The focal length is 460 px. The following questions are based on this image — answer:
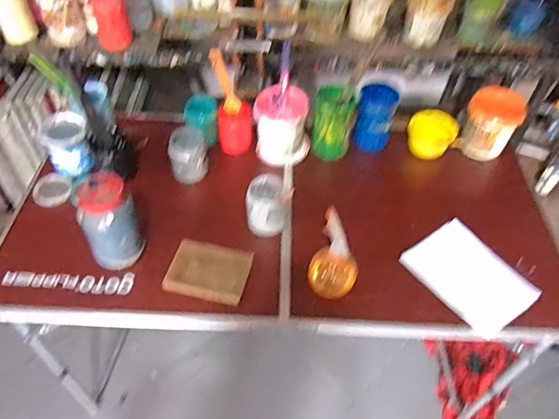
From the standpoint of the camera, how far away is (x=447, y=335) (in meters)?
0.853

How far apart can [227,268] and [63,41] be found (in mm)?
833

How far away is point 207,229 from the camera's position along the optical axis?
3.372 ft

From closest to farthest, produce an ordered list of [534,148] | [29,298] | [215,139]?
1. [29,298]
2. [215,139]
3. [534,148]

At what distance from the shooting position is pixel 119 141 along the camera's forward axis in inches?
41.54

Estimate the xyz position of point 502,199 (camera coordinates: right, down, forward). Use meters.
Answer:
(0.520, -0.023, 1.060)

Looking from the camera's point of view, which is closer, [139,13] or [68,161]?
[68,161]

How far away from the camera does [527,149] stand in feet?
6.161

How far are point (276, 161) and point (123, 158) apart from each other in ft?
1.164

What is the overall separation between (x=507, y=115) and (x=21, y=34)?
4.362ft

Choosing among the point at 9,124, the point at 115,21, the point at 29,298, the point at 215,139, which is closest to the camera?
the point at 29,298

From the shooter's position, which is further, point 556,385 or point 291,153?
point 556,385

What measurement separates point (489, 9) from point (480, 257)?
768 mm

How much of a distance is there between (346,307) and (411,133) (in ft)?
1.514

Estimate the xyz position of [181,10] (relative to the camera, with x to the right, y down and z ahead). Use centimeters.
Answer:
(-28.8, -58.5, 133.8)

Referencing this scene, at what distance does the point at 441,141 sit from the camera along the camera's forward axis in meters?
1.107

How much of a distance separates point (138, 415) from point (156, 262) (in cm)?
75.7

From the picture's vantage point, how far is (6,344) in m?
1.451

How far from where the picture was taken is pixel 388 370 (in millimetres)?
1509

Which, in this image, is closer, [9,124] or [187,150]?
[187,150]

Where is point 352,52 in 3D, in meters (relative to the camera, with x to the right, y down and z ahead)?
(0.218, -0.472, 1.363)

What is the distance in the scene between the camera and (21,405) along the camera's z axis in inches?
54.01

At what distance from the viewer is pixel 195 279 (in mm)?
862
